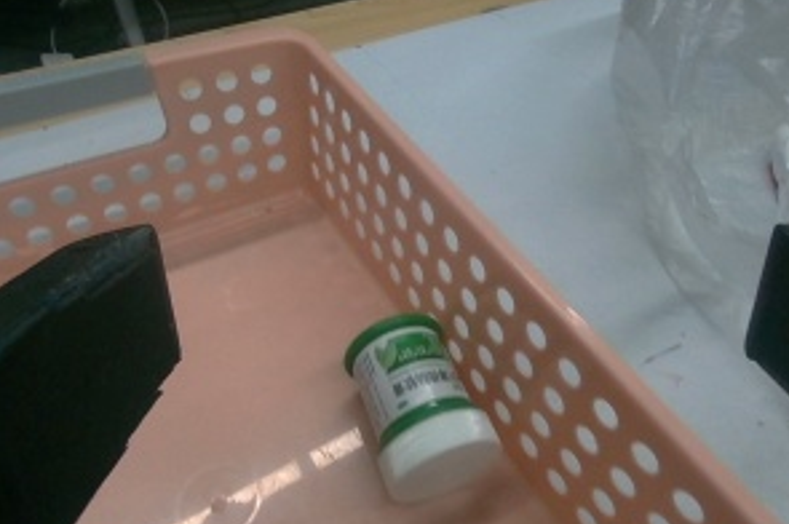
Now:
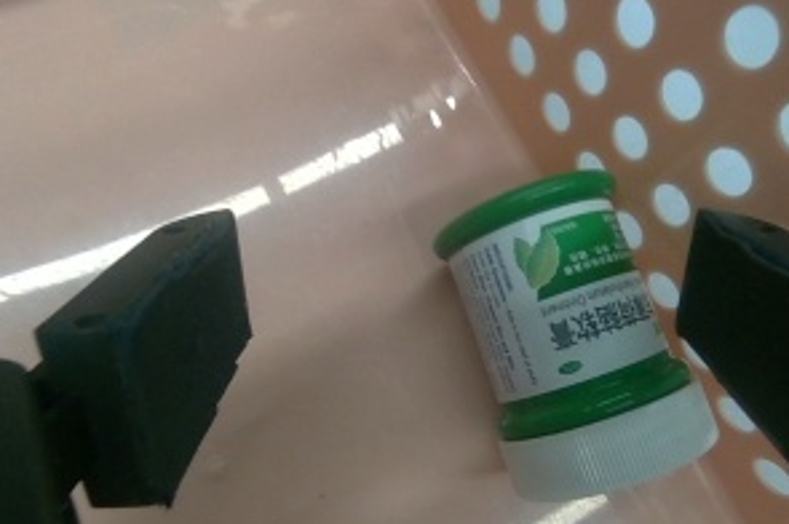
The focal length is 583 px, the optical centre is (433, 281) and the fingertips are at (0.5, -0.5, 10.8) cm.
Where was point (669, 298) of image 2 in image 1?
[482, 384]
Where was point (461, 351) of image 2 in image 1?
[369, 436]
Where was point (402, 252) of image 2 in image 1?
[335, 383]
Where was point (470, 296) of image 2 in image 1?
[360, 387]
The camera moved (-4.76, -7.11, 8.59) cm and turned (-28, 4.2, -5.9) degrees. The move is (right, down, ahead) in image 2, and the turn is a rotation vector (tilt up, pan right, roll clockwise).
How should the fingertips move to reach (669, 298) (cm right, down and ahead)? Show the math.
Match in image 1: (482, 384)
Lens distortion: small
Corrected for the turn = (482, 384) rotated by (28, -4.2, 5.9) degrees = (443, 95)
Disparity in x = 443 - 669 = -226 px
Pixels from centre = 443 - 433 = 10 px
Depth = (focal length * move right - pixels from centre * move ahead) / disparity = (583 * (-4.76) - 10 * 8.59) / (-226) = (-2775.08 - 85.9) / (-226) = -2860.98 / (-226) = 12.7 cm
Right of the camera = (x - centre x) * depth / focal length = (669 - 433) * 12.7 / 583 = 5.1 cm
Down from the camera = (y - centre y) * depth / focal length = (298 - 281) * 12.7 / 583 = 0.4 cm
From the fingertips = (right, down, depth) - fingertips = (5.1, 0.4, 12.7) - (0.5, -0.5, 10.8) = (4.6, 0.9, 1.9) cm
Between the fingers? no
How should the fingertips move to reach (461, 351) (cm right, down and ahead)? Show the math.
Match in image 1: (369, 436)
Lens distortion: small
Corrected for the turn = (369, 436) rotated by (28, -4.2, 5.9) degrees = (324, 136)
Disparity in y = 136 - 351 = -215 px
Pixels from centre = 136 - 281 = -145 px
Depth = (focal length * move down - pixels from centre * move ahead) / disparity = (583 * (-7.11) - (-145) * 8.59) / (-215) = (-4145.13 - (-1245.55)) / (-215) = -2899.58 / (-215) = 13.5 cm
Right of the camera = (x - centre x) * depth / focal length = (461 - 433) * 13.5 / 583 = 0.6 cm
Down from the camera = (y - centre y) * depth / focal length = (351 - 281) * 13.5 / 583 = 1.6 cm
From the fingertips = (right, down, depth) - fingertips = (0.6, 1.6, 13.5) - (0.5, -0.5, 10.8) = (0.1, 2.1, 2.7) cm
Between the fingers? no
